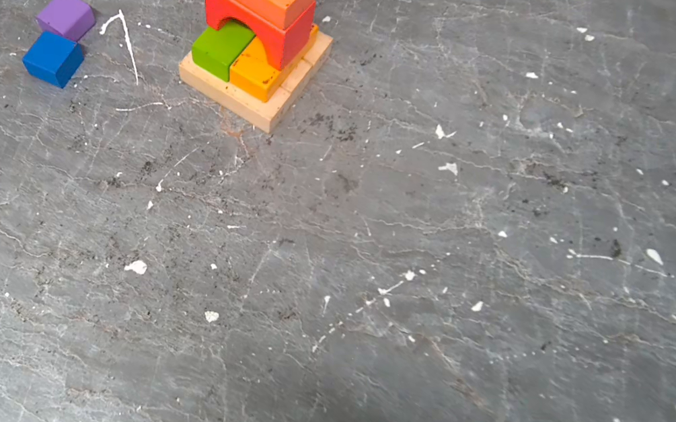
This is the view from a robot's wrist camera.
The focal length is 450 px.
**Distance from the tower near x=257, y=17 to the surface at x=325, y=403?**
about 20.0 cm

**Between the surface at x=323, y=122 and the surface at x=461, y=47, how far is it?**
about 11.2 cm

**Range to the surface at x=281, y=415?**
about 23.0 cm

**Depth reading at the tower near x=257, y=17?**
about 25.9 cm

